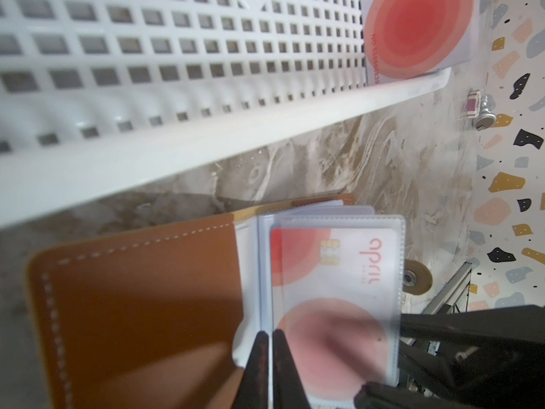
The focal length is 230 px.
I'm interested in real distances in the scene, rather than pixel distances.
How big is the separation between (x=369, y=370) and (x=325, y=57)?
0.503ft

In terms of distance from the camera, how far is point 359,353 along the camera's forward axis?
4.14 inches

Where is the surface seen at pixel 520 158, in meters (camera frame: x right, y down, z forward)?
(0.512, -0.087, 0.484)

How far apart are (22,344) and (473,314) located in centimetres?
16.7

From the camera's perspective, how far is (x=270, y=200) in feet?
0.389

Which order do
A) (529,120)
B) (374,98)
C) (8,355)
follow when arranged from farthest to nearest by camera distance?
(529,120), (374,98), (8,355)

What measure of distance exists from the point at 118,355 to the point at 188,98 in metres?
0.083

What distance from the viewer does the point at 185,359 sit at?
83 mm

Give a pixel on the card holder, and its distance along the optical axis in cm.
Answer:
[131,300], 7.0 cm

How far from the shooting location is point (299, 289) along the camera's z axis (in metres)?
0.107

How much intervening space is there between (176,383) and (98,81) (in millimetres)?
96

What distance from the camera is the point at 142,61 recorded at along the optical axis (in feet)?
0.246

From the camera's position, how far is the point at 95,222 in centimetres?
7.2

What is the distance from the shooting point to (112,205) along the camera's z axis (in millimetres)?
74

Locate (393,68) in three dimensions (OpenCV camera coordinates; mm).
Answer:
(77, -81, 152)

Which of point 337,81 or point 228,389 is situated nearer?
point 228,389

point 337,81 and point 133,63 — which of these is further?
point 337,81

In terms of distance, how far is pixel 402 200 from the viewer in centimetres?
23.2
